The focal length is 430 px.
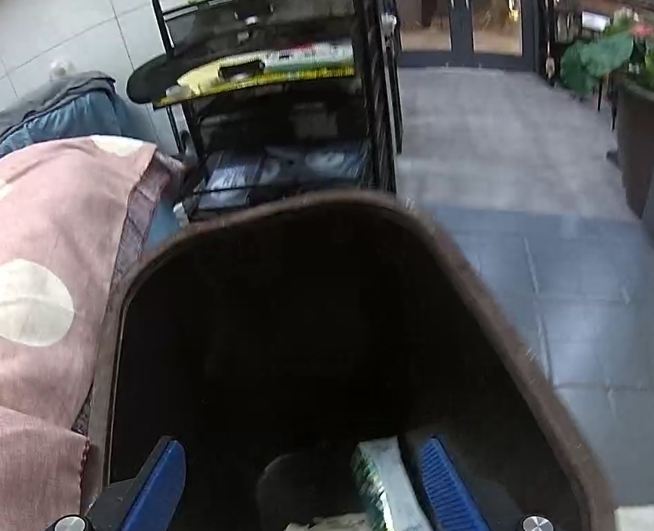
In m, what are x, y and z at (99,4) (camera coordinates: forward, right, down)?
(1.034, -0.691, -0.874)

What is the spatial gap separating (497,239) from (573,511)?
1314 mm

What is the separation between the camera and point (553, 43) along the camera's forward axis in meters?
3.071

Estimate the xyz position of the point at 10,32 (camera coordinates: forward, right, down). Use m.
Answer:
(1.087, -1.133, -0.943)

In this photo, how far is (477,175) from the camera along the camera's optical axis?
194.4 centimetres

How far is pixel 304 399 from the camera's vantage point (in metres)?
0.403

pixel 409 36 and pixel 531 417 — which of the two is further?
pixel 409 36

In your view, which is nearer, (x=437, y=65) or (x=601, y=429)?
(x=601, y=429)

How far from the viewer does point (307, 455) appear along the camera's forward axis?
45.0cm

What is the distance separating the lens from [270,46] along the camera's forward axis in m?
0.670

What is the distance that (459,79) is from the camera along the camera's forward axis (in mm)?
3391

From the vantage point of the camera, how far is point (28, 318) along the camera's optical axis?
7.53 inches

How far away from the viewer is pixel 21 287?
0.666 feet

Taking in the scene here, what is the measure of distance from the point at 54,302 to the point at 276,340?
0.605 feet

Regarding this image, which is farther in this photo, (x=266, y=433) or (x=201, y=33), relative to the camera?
(x=201, y=33)

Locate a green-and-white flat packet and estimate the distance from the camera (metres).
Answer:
(391,498), 0.361 metres

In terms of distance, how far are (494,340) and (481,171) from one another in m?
1.975

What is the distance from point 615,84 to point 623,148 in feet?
0.948
